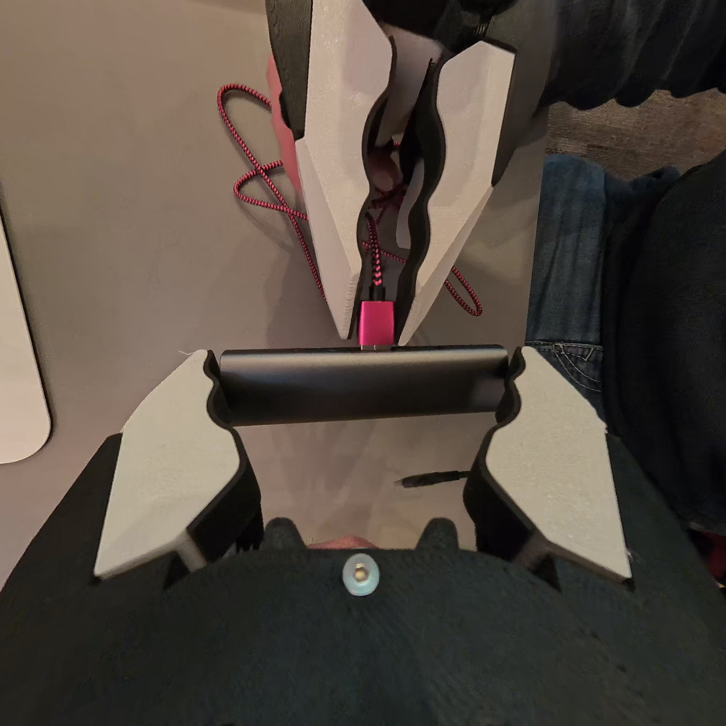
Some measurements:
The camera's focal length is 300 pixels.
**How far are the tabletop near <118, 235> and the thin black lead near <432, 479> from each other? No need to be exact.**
About 34 cm.

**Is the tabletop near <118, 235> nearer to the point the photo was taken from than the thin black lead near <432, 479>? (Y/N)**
Y

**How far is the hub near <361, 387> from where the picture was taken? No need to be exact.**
It's 11 cm away.

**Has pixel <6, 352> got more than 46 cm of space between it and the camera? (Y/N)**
N

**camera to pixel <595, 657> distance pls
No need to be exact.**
Estimated at 4 cm.

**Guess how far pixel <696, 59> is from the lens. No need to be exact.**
I'd estimate 23 cm.

